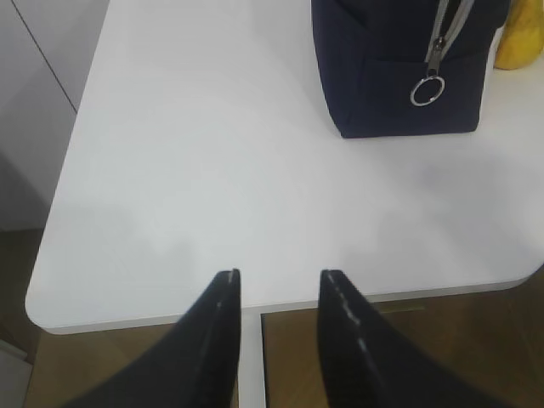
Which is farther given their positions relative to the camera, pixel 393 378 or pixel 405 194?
pixel 405 194

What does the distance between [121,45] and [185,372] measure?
21.73 inches

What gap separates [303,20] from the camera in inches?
22.69

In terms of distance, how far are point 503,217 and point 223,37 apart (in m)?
0.394

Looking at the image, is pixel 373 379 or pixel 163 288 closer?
pixel 373 379

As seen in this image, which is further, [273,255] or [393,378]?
[273,255]

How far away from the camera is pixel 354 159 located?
42.6 centimetres

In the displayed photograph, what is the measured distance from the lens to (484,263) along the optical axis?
0.355m

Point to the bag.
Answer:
[400, 59]

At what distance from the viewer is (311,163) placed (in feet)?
1.388

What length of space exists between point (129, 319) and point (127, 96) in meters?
0.267

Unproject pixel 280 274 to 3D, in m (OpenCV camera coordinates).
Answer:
(0.007, 0.071, 0.350)

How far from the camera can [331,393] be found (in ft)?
0.330

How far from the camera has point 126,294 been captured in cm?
34.2

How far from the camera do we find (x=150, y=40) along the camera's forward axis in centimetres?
55.0

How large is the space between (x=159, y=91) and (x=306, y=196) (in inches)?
8.83

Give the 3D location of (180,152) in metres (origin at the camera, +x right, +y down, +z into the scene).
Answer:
(-0.095, -0.039, 0.433)

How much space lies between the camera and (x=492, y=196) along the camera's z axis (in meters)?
0.397
